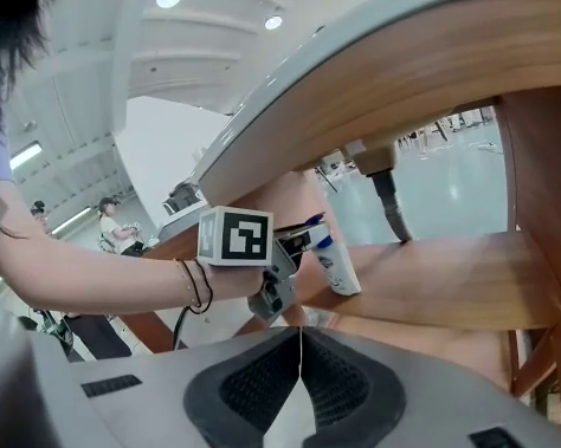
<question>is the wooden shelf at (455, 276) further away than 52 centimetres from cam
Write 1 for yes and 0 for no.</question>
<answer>0</answer>
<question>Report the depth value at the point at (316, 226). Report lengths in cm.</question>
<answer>27.2</answer>
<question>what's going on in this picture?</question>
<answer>a wide, tilted view from a gripper shows someone's arm beside a cube with a black and white marker, near wooden furniture with a bottle on it, in a big room with a white ceiling.</answer>
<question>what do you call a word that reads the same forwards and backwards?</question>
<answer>a palindrome</answer>
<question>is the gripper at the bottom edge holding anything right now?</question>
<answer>no, the dark fingers at the bottom don't seem to be holding anything.</answer>
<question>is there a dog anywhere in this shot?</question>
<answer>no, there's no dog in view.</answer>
